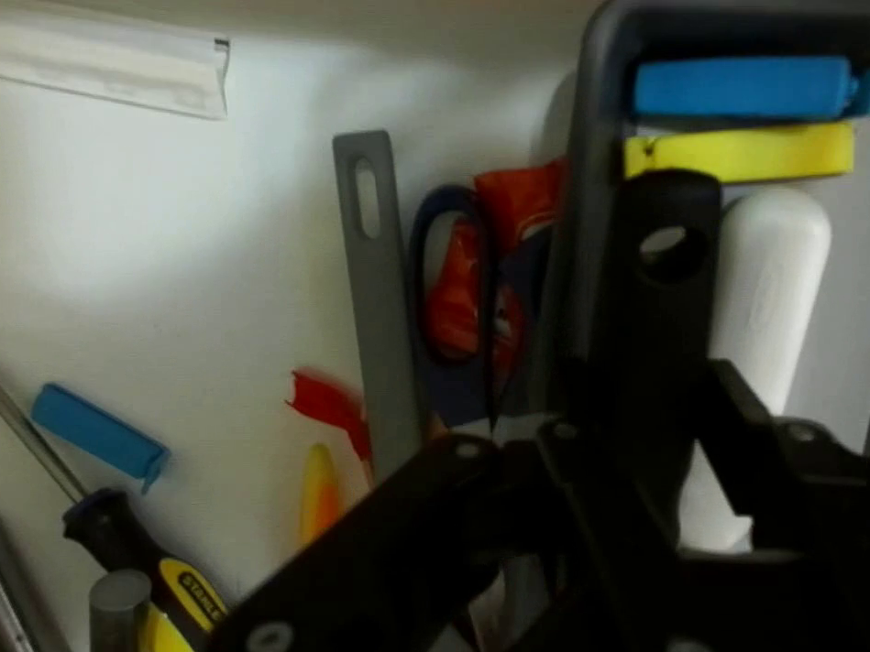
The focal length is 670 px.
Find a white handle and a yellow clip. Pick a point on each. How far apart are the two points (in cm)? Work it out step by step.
White handle: pixel (771, 275), depth: about 18.5 cm
Yellow clip: pixel (754, 151), depth: about 18.4 cm
Offset in the image plane: about 3.4 cm
Depth offset = 18.5 - 18.4 = 0.1 cm
Total distance = sqrt(offset in the image plane^2 + depth offset^2) = sqrt(3.4^2 + 0.1^2) = 3.4 cm
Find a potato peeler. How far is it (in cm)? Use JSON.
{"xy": [656, 312], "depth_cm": 15.2}
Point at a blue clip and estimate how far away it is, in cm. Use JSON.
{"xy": [738, 87], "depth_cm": 16.9}
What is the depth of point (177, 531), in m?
0.284
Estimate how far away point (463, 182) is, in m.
0.225
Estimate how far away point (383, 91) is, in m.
0.222
